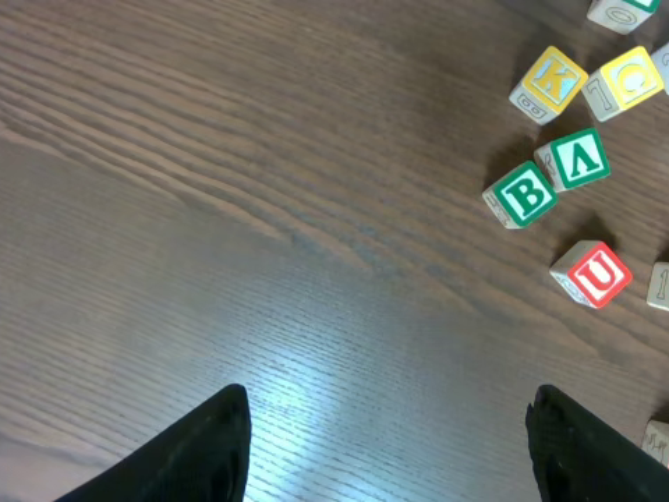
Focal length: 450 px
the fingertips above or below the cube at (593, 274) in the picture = below
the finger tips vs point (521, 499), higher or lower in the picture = higher
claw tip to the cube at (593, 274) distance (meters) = 0.216
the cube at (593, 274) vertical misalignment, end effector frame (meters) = down: 0.059
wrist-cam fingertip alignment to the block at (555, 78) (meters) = right: 0.100, up: 0.047
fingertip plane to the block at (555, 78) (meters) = 0.214
